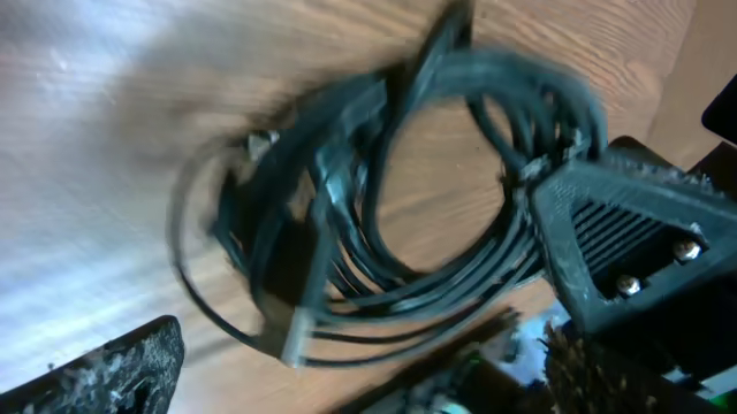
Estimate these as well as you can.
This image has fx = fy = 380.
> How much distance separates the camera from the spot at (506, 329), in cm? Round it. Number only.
50
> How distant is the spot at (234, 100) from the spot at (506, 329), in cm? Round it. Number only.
45
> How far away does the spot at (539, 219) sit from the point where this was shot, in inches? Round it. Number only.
5
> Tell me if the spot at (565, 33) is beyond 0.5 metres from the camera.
no
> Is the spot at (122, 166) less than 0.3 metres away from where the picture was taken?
yes
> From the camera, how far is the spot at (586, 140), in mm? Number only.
114
